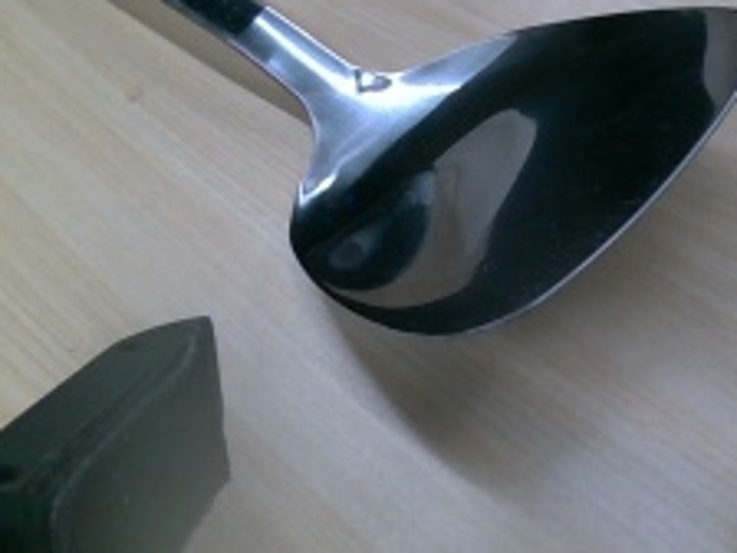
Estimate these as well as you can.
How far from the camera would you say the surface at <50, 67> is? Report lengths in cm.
about 23.7 cm
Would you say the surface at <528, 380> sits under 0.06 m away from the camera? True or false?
false
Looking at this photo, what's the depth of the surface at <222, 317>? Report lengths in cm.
about 16.8 cm
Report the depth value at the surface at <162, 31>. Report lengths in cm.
about 23.5 cm
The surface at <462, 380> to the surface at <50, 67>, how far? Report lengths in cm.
about 17.1 cm
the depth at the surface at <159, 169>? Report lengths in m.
about 0.200 m
